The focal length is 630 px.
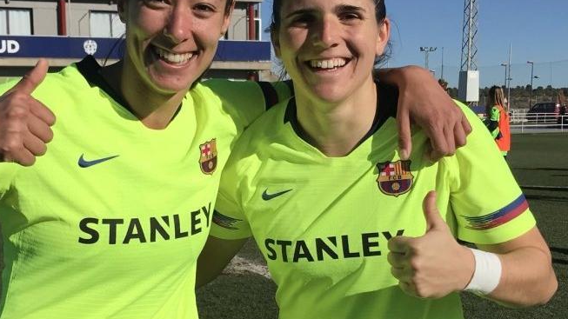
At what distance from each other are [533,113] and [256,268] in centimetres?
4045

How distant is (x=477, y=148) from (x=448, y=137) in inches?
3.9

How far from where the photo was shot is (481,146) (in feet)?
5.94

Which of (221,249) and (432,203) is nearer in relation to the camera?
(432,203)

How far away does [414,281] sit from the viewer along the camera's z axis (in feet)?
4.90

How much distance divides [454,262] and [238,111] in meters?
0.95

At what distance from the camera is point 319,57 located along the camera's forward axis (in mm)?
1775

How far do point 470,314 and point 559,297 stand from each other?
1.04 m

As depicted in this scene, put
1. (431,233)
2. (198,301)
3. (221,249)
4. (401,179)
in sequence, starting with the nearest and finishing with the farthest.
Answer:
(431,233), (401,179), (221,249), (198,301)

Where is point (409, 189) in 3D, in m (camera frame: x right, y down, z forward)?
(0.35, 0.08, 1.81)

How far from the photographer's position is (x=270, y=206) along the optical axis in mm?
1881

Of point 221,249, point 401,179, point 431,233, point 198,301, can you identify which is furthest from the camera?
point 198,301

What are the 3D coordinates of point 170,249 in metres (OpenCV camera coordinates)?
(-0.32, 0.25, 1.78)

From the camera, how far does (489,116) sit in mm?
10760

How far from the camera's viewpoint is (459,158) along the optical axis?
1811 millimetres

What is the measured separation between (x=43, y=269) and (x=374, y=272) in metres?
0.89

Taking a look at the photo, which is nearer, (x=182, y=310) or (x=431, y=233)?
(x=431, y=233)

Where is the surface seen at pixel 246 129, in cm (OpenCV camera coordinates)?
(-13, -10, 215)

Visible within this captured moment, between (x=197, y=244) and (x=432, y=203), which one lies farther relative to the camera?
(x=197, y=244)

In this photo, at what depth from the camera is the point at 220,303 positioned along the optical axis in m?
5.36

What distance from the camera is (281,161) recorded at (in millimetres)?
1917

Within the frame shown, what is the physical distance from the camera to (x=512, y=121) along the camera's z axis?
137ft

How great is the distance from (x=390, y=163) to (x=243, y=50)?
30.4 m
